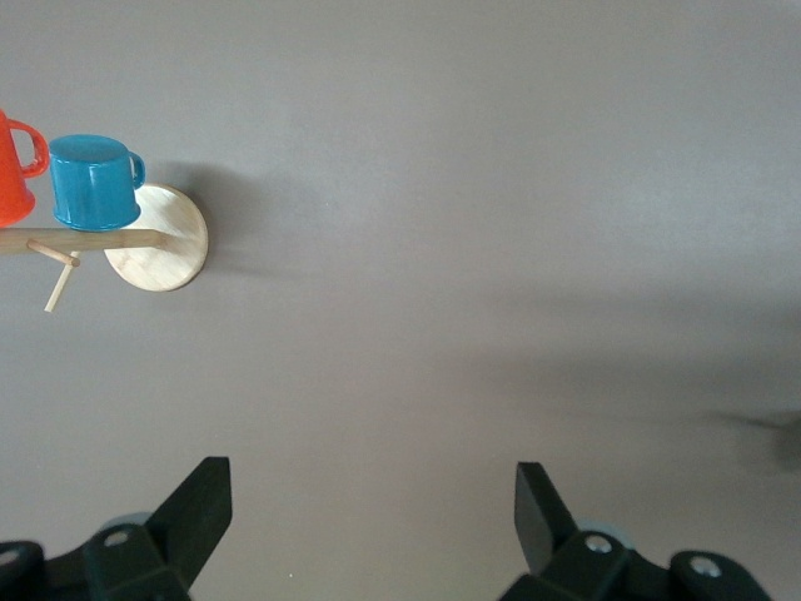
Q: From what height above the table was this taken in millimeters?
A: Approx. 587 mm
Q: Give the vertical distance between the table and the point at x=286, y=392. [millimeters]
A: Approx. 0 mm
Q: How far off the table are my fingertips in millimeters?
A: Approx. 435 mm
